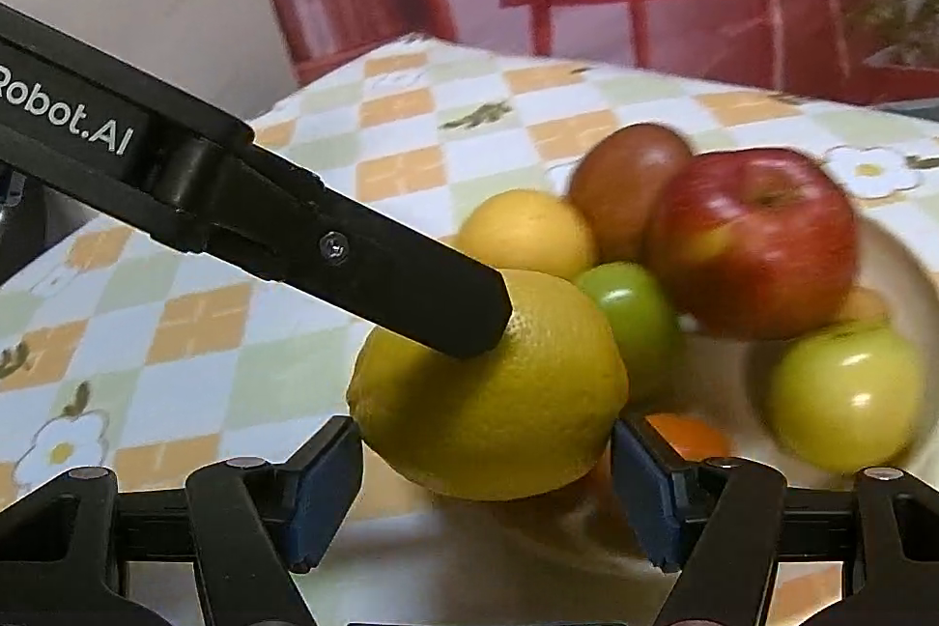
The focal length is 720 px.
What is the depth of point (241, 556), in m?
0.072
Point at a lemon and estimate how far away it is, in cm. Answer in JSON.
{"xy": [511, 422], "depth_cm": 13.1}
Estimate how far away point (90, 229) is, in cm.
47.2
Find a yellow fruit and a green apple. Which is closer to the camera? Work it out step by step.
Yellow fruit: at (532, 231), depth ≈ 25.3 cm
Green apple: at (645, 327), depth ≈ 21.7 cm
Compare the depths: 21.7 < 25.3
Answer: green apple
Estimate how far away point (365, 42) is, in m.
0.852
